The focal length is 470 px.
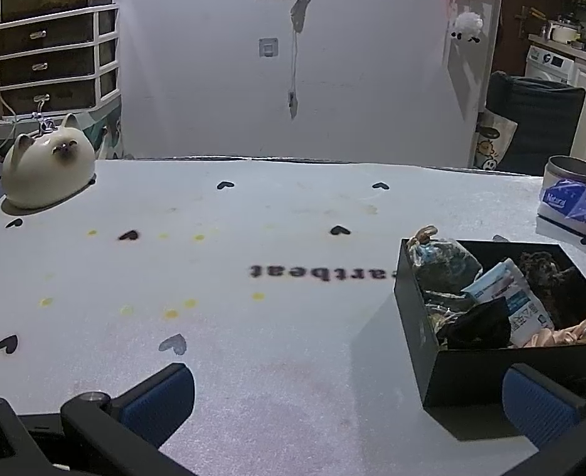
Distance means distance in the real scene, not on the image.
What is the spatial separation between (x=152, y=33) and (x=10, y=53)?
0.439 meters

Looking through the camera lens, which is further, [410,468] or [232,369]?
[232,369]

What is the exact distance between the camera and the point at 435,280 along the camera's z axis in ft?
1.468

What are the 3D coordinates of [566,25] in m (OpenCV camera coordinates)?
(1.825, -1.501, 2.574)

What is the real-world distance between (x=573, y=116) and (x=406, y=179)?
1.051 meters

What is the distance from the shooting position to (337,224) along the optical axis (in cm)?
66.0

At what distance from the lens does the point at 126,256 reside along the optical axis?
0.580 meters

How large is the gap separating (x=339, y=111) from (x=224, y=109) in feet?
1.166

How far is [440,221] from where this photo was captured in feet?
2.218

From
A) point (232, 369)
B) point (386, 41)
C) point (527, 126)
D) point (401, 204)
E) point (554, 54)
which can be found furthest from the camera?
point (554, 54)

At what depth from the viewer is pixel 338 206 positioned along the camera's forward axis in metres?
0.707

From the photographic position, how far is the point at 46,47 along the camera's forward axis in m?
1.088

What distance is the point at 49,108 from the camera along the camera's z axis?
45.93 inches

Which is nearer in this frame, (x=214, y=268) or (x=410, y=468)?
(x=410, y=468)

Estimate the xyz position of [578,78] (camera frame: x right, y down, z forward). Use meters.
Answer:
(1.684, -0.995, 2.320)

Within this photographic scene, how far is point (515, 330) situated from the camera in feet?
1.347

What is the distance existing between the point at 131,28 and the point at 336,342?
1244 millimetres

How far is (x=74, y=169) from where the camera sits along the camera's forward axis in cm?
71.9

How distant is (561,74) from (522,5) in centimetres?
82.3

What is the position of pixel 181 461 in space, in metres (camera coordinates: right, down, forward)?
(-0.091, 0.172, 0.330)

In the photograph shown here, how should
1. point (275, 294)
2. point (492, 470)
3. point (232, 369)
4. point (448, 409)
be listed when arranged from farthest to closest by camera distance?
point (275, 294), point (232, 369), point (448, 409), point (492, 470)

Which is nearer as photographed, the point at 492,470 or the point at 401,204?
the point at 492,470

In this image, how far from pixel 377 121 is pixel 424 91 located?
177mm
